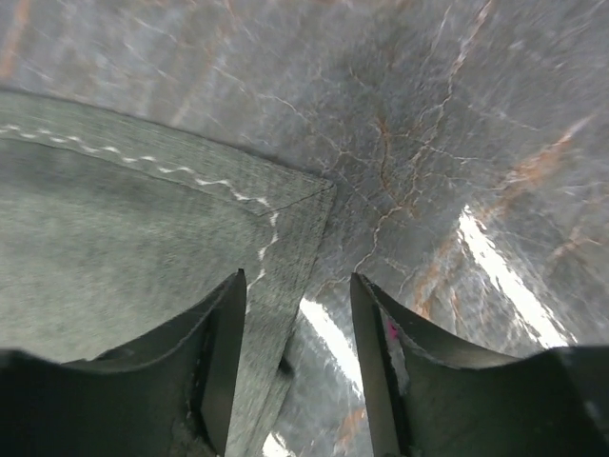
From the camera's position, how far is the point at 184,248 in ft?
0.616

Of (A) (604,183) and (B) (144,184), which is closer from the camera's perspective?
(A) (604,183)

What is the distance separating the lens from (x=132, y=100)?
0.608 feet

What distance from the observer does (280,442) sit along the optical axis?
0.193 meters

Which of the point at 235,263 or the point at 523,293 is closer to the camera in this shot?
the point at 523,293

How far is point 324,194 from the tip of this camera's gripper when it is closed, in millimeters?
40

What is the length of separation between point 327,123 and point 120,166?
0.111 m

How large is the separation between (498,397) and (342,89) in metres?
0.136

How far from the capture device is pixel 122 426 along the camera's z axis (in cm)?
5.3

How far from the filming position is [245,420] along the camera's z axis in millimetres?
194

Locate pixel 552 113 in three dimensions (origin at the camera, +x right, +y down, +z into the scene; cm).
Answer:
(9.2, -4.3, 13.6)

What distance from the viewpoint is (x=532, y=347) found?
151 millimetres

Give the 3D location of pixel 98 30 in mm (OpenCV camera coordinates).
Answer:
(-102, -100, 184)

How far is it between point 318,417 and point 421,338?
0.124 metres

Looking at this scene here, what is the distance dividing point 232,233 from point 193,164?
1.52 inches

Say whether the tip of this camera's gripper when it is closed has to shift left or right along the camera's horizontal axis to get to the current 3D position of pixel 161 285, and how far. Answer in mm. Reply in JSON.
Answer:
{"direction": "left", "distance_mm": 71}

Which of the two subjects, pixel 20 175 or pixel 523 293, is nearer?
pixel 523 293

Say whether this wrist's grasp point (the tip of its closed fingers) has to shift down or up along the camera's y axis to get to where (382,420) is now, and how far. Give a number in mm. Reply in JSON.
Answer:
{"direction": "down", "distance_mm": 27}

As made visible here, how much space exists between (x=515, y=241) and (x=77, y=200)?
202 millimetres

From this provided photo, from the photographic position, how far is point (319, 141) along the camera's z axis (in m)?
0.162

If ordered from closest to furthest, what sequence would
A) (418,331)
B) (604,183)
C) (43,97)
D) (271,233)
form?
(418,331) < (604,183) < (271,233) < (43,97)

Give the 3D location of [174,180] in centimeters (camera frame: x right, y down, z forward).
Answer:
(-6.3, -2.4, 18.4)

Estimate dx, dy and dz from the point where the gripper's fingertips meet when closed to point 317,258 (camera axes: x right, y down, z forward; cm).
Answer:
(0.9, -0.7, 2.2)

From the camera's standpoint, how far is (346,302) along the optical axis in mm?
170

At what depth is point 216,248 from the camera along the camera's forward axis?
18.4 centimetres

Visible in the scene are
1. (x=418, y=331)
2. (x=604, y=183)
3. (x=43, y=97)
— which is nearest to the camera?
(x=418, y=331)

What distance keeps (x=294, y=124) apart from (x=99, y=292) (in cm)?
13.6
